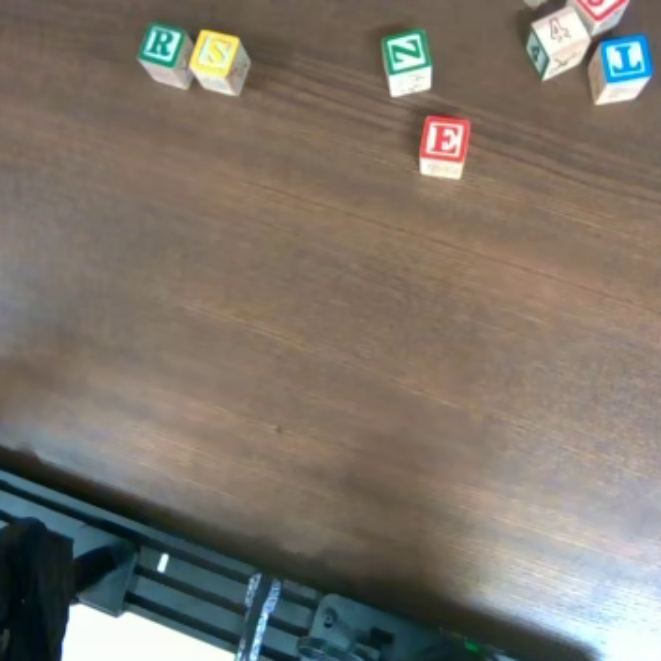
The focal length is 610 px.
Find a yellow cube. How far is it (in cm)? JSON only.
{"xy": [220, 60], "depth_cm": 43.7}
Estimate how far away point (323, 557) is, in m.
0.421
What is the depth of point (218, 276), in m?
0.451
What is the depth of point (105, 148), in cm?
47.2
